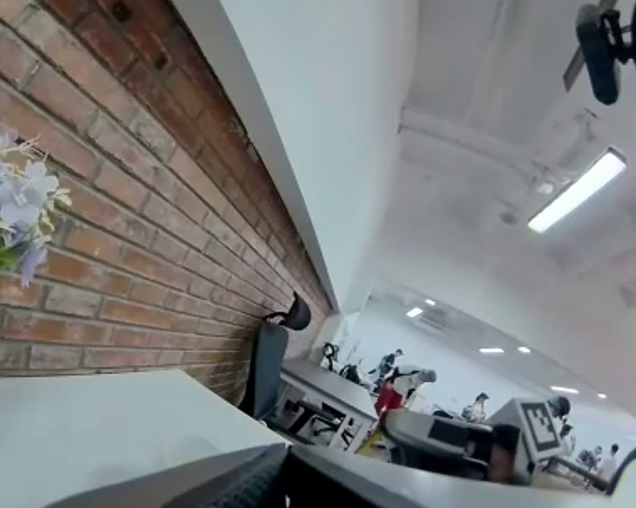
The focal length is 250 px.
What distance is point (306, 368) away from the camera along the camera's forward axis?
2093 millimetres

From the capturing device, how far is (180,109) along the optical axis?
18.81 inches

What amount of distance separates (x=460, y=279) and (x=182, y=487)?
12.260ft

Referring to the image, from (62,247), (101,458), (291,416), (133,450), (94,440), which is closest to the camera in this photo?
(101,458)

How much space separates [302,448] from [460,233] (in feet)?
12.532

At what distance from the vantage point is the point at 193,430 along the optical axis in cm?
42.2

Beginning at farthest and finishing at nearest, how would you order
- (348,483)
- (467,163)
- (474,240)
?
(474,240) > (467,163) > (348,483)

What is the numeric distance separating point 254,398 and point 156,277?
71.5cm

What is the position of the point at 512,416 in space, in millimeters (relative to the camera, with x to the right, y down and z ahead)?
(198, 144, 185)

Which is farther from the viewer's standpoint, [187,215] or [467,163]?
[467,163]

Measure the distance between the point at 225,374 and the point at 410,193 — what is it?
318.4cm

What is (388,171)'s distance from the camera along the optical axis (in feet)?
8.012

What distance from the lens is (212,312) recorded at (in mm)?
808

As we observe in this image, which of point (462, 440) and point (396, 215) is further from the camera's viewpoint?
point (396, 215)

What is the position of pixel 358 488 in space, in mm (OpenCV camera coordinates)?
(15, 70, 56)

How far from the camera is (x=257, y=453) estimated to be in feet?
0.254

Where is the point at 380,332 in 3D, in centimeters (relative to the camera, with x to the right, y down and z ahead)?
(120.2, 144.9, 460.5)

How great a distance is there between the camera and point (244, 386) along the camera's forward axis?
1.327m

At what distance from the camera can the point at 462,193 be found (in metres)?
2.885

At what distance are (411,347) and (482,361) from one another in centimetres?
145.4

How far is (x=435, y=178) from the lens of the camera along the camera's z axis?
2911mm

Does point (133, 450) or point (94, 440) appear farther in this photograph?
point (133, 450)

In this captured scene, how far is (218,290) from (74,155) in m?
0.593
